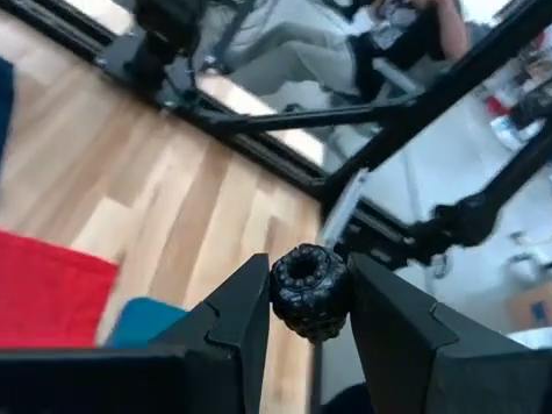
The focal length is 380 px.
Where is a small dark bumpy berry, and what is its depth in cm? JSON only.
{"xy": [309, 276], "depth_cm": 10.2}
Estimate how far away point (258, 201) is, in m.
0.599
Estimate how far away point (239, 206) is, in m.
0.569
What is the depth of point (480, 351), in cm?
5.7
